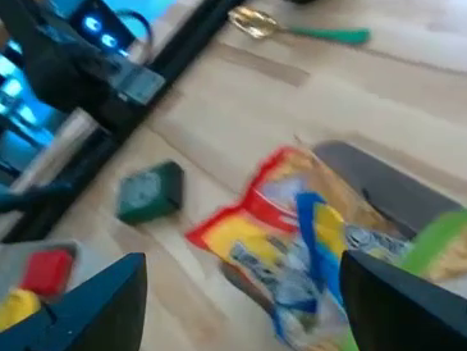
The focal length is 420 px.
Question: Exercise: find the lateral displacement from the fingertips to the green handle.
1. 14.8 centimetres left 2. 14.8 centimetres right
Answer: 2. 14.8 centimetres right

